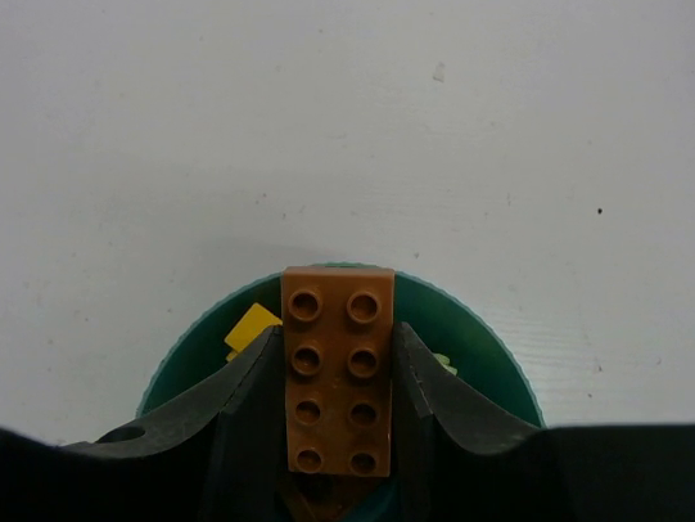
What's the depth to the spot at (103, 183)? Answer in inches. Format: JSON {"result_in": 12.5}
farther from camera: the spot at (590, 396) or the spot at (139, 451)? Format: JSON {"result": "spot at (590, 396)"}
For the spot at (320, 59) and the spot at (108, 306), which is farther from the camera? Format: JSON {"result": "spot at (320, 59)"}
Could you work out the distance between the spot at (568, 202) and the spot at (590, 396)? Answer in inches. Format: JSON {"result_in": 4.9}
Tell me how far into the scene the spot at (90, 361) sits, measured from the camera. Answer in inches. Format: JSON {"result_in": 10.8}
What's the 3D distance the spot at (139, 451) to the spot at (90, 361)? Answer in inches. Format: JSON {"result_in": 9.6}
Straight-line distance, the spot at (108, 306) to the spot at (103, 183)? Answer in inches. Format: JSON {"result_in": 3.2}
